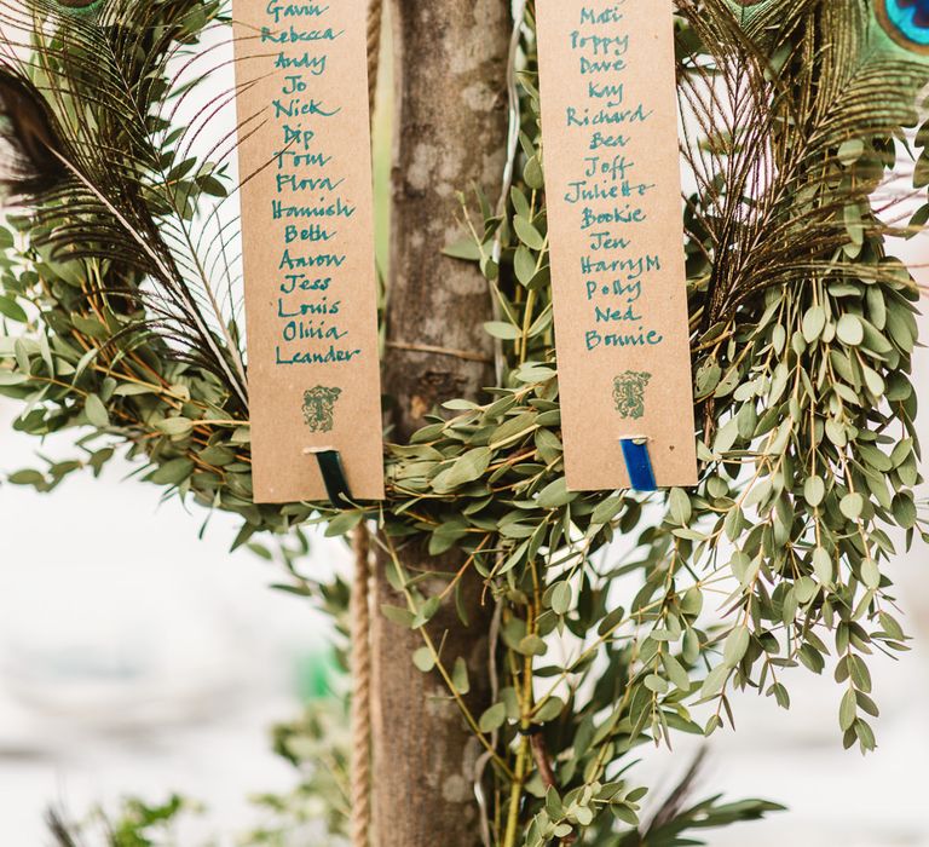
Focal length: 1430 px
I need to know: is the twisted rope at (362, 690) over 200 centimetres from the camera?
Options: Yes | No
No

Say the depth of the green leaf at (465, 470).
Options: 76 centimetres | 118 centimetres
76 centimetres

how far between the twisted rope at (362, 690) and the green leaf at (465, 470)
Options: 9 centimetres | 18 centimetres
18 centimetres

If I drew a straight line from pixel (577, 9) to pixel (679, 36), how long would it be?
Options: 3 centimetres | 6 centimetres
6 centimetres

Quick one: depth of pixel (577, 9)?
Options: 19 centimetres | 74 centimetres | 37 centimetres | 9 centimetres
74 centimetres

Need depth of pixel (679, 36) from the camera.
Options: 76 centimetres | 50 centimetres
76 centimetres

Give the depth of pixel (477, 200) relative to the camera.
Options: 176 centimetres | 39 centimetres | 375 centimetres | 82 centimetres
82 centimetres

